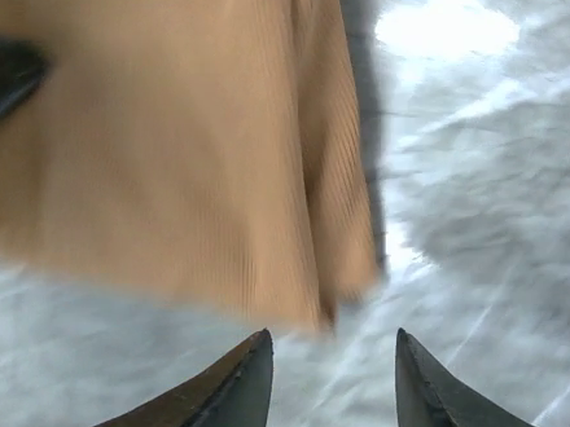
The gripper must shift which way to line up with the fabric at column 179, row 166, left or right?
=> Easy: left.
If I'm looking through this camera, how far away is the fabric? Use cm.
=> Somewhere near 20.5 centimeters.
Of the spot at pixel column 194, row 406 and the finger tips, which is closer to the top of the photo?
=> The finger tips are closer to the top edge than the spot at pixel column 194, row 406.
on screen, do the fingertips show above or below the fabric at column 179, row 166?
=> The fingertips appear below the fabric at column 179, row 166 in the picture.
